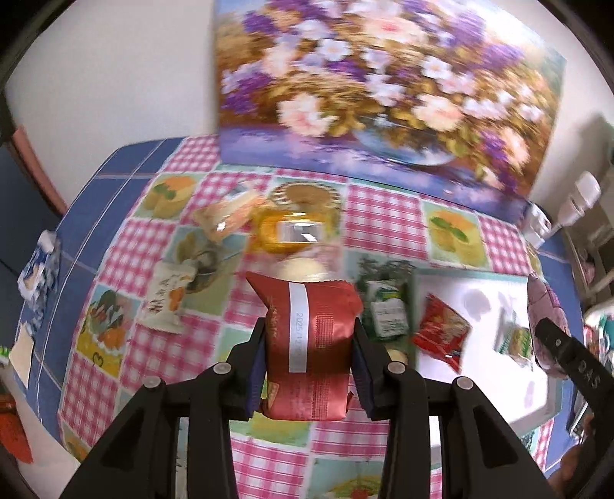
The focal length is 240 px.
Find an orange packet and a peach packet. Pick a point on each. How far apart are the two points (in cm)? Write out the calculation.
Orange packet: at (288, 232), depth ~ 26.0 cm
Peach packet: at (226, 220), depth ~ 28.6 cm
Offset in the image plane ~ 8.4 cm
Depth offset = 28.6 - 26.0 = 2.6 cm
Distance = sqrt(offset in the image plane**2 + depth offset**2) = sqrt(8.4**2 + 2.6**2) = 8.8 cm
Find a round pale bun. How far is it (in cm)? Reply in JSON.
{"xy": [302, 266], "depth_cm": 24.0}
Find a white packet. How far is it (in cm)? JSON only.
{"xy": [166, 299], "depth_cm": 24.0}
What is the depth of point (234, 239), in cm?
30.6
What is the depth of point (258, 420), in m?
0.198
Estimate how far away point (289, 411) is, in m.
0.096
